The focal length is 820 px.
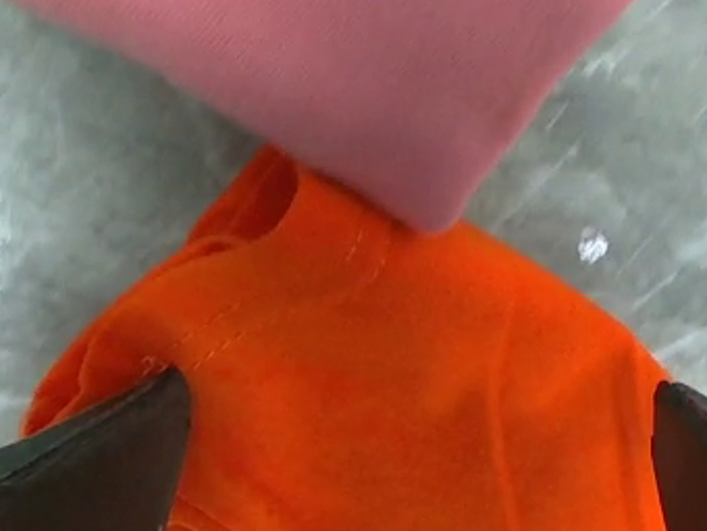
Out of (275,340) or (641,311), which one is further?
(641,311)

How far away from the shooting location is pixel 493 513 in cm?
16.5

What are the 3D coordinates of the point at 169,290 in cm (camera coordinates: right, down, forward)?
(-3.1, 0.4, 14.3)

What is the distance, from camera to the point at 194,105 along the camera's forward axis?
144mm

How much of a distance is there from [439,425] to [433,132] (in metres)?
0.07

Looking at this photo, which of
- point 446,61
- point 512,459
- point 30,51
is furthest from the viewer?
point 512,459

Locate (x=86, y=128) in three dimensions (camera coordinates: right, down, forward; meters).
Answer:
(-0.044, -0.023, 0.142)

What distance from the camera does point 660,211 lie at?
0.538 ft

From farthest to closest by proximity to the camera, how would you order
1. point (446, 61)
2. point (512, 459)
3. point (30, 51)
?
point (512, 459), point (30, 51), point (446, 61)

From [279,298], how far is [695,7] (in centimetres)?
9.7

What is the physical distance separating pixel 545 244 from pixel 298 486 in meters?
0.07

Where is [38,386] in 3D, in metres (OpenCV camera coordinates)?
(-0.055, 0.021, 0.149)

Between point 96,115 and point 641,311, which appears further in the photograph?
point 641,311

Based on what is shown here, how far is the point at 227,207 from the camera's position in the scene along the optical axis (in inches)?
5.74

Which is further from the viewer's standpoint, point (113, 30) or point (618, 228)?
point (618, 228)

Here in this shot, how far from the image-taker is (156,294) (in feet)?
0.47

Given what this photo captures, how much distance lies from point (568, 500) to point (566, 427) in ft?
0.06

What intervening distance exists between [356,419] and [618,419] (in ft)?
0.18

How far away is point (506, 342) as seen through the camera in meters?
0.15

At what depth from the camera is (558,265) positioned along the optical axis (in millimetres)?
164

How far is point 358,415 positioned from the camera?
0.16 meters

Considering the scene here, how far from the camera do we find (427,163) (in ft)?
0.39

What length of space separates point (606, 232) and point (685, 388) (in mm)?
42
